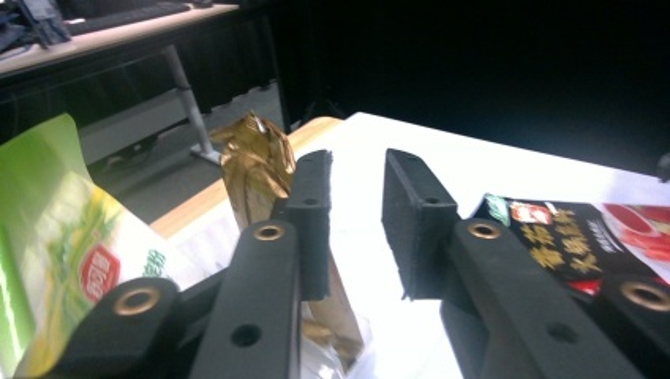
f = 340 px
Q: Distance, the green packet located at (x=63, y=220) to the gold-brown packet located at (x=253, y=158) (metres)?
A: 0.094 m
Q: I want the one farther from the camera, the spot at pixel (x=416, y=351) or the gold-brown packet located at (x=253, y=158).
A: the spot at pixel (x=416, y=351)
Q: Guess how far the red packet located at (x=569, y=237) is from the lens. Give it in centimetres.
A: 29.3 cm
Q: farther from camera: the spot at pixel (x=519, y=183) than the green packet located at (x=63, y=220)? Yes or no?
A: yes
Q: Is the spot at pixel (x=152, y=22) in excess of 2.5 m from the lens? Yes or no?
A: no
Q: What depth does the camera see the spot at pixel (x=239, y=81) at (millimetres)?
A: 2338 mm
